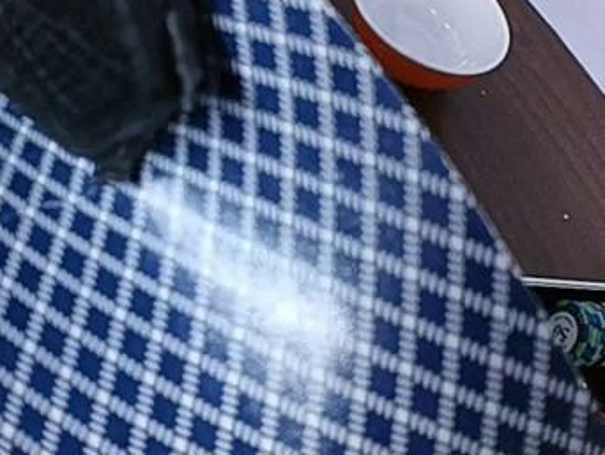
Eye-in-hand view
nearer item, point <593, 300> vs point <46, 50> = point <46, 50>
nearer item, point <75, 138> vs point <549, 107> = point <75, 138>
measured distance point <473, 154> to point <467, 114> = 0.035m
